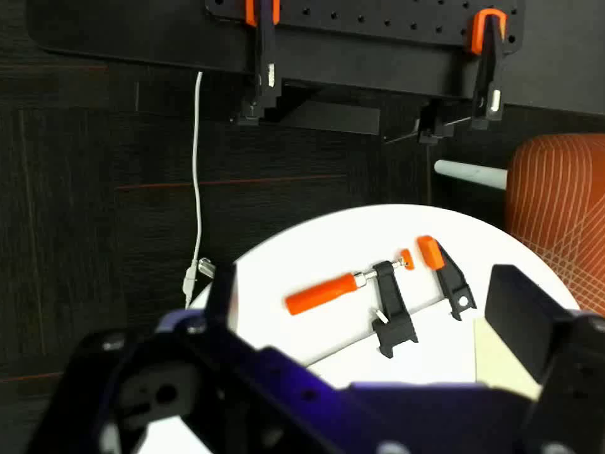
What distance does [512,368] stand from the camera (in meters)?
0.60

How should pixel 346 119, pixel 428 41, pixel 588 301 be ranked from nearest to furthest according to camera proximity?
pixel 428 41
pixel 588 301
pixel 346 119

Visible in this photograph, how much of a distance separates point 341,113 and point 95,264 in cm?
78.0

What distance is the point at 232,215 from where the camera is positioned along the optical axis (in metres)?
1.27

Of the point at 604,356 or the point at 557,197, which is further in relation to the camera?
the point at 557,197

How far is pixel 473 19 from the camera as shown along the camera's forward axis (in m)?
0.45

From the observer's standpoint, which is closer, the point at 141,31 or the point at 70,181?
the point at 141,31

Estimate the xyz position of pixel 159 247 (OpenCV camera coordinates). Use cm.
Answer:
(-38.5, 5.5, 122.3)

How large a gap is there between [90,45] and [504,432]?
40.8cm

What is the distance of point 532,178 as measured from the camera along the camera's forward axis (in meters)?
0.80

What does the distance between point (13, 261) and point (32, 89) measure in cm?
43.6

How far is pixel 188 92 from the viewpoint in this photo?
1.21 meters

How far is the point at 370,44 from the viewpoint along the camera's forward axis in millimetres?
444

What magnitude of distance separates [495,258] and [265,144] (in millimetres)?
826

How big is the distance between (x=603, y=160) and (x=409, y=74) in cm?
45.6

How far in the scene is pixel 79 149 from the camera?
3.784ft

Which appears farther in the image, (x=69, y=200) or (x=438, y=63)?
(x=69, y=200)

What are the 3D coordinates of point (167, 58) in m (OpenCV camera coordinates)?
(-0.118, -0.146, 0.397)

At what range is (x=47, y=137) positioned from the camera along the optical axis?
3.714ft

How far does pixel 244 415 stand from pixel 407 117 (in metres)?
1.37

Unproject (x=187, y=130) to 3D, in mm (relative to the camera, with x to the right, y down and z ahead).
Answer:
(-308, -259, 1220)

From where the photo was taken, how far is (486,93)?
0.44 meters

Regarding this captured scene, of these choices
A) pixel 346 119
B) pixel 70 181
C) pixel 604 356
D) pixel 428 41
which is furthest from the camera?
pixel 346 119
